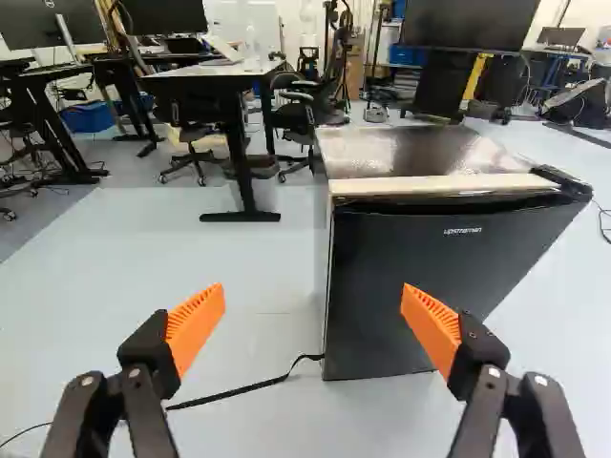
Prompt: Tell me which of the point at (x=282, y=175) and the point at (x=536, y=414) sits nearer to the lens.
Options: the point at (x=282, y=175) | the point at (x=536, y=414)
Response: the point at (x=536, y=414)

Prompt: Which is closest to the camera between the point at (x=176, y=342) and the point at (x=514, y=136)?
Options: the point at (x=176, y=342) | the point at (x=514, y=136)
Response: the point at (x=176, y=342)

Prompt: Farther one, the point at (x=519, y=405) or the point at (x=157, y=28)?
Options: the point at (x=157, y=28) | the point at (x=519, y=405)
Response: the point at (x=157, y=28)

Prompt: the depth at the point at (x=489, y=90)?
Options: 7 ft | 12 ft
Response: 12 ft

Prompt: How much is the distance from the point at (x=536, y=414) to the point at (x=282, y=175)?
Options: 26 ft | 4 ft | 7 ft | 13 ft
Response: 7 ft

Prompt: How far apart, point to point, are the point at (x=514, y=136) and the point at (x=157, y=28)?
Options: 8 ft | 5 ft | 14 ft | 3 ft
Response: 14 ft

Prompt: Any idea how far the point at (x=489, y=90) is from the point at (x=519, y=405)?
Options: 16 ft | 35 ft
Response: 16 ft

